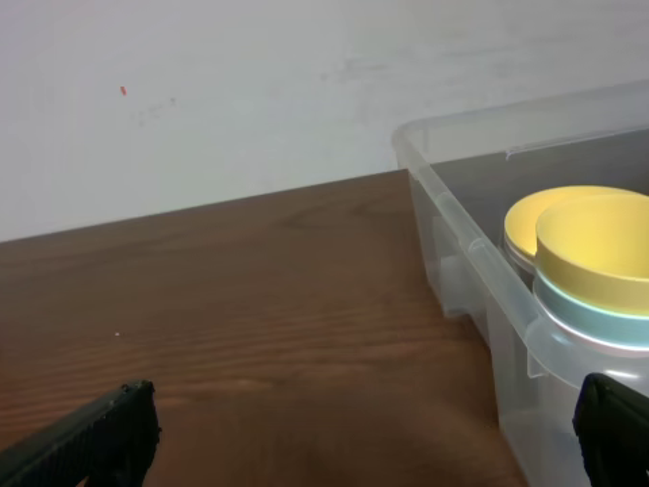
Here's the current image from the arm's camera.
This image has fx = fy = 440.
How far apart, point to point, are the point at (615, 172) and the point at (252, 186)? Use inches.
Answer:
approx. 17.2 in
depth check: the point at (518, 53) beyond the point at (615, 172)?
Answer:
yep
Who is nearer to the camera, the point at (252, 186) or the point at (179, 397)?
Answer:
the point at (179, 397)
